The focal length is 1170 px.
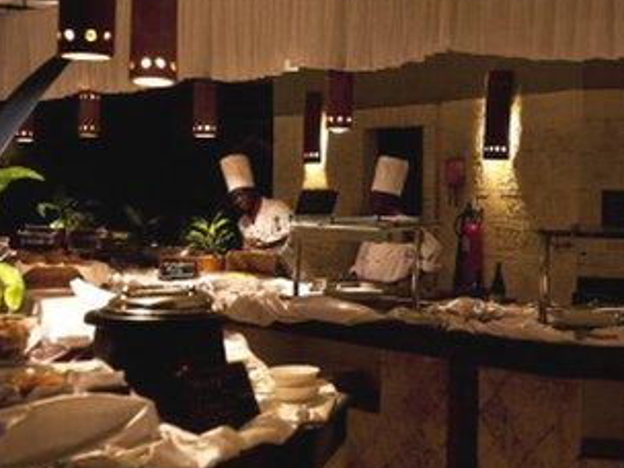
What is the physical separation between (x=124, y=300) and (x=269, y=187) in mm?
12033

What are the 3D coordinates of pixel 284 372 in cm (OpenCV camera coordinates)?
(-8, 42, 360)

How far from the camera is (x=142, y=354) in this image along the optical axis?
2.90 meters

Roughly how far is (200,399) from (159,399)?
0.33 feet

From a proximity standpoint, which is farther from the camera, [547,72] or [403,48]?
[547,72]

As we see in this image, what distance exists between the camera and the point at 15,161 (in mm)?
18201

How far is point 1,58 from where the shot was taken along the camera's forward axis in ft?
38.1

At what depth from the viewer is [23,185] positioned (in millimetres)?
19104

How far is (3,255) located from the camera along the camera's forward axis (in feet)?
21.0

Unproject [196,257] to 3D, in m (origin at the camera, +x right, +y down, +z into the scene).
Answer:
(-0.75, 0.15, 7.68)

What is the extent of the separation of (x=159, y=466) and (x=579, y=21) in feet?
12.6

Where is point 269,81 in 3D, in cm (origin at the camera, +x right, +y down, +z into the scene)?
(-53, -192, 1471)

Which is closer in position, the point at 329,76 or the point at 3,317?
the point at 3,317

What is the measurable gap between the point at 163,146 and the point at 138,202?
0.94 meters

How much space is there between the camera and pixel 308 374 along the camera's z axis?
3.63 meters

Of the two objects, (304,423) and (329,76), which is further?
(329,76)

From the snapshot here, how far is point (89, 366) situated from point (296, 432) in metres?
0.56

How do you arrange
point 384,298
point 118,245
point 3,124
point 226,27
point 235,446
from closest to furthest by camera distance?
point 235,446 < point 3,124 < point 384,298 < point 226,27 < point 118,245

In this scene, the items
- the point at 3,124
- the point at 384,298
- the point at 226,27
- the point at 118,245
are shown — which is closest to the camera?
the point at 3,124

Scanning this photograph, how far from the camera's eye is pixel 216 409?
2.93m

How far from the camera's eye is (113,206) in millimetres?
18039

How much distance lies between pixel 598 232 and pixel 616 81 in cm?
423

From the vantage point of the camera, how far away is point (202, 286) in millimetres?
6736
